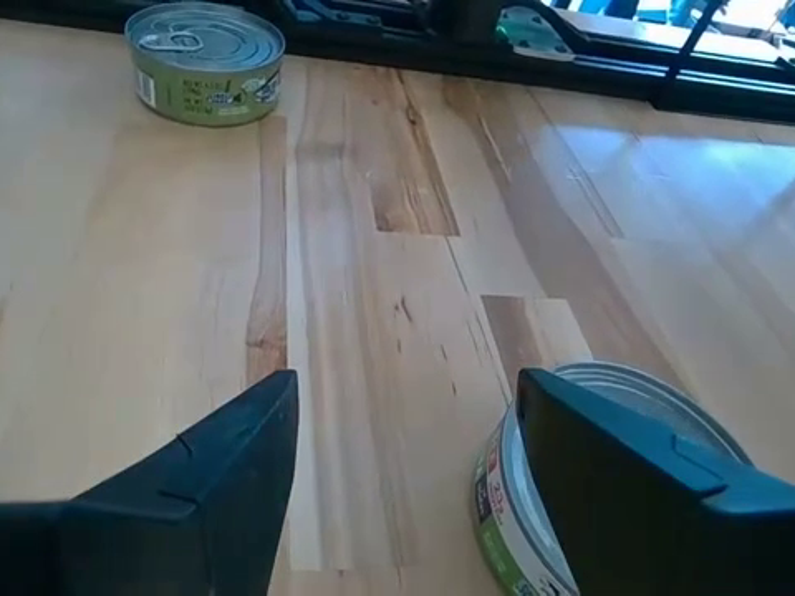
(1) Which direction, right or left, would a camera pan that heads away from the can at column 522, row 552?
Solution: Left.
(2) If the image centre were the origin and the x-axis pointed left, would the can at column 522, row 552's x value be positive or negative?
Solution: Negative.
(3) If this photo were cropped to just its right half, would most of the green-labelled silver-topped tuna tin at column 206, row 47 survive the crop?
Solution: No.
